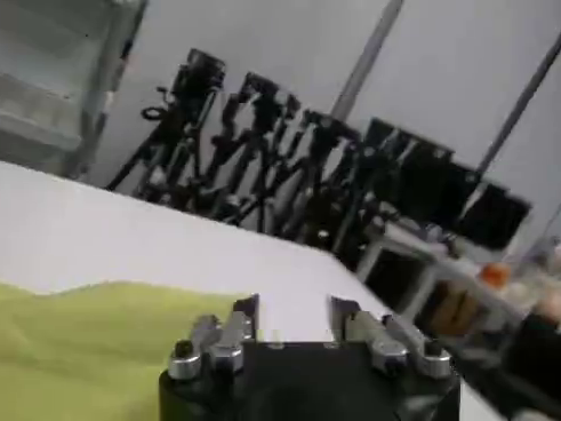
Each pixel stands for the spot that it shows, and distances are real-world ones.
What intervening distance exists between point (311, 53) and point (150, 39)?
72.7 centimetres

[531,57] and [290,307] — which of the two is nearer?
[290,307]

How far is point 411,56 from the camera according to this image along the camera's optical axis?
2008 millimetres

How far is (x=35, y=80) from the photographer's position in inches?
44.60

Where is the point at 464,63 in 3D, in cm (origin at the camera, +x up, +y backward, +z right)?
(83.7, -216.4, 104.8)

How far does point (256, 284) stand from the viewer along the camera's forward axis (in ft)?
1.635

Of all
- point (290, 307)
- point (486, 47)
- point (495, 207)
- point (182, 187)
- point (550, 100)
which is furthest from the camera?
point (550, 100)

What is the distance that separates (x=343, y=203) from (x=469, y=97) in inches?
50.21

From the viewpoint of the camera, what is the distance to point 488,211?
6.245ft

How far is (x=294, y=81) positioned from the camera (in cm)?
177.8

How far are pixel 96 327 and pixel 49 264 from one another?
0.328 feet

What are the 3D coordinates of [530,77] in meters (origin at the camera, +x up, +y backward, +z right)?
(0.844, -2.409, 1.586)

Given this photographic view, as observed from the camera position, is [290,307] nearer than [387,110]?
Yes

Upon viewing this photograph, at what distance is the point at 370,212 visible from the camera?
1497mm

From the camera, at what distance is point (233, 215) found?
4.570ft

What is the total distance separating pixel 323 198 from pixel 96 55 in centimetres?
89.8

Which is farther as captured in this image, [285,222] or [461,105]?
[461,105]

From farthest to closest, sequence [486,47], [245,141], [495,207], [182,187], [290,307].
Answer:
1. [486,47]
2. [495,207]
3. [245,141]
4. [182,187]
5. [290,307]

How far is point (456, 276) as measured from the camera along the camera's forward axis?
1.545 meters

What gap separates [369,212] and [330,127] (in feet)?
1.202

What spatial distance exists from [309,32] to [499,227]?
52.00 inches

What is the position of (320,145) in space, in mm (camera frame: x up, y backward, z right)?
(245, -1444, 152)

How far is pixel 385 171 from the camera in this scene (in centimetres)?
151.8
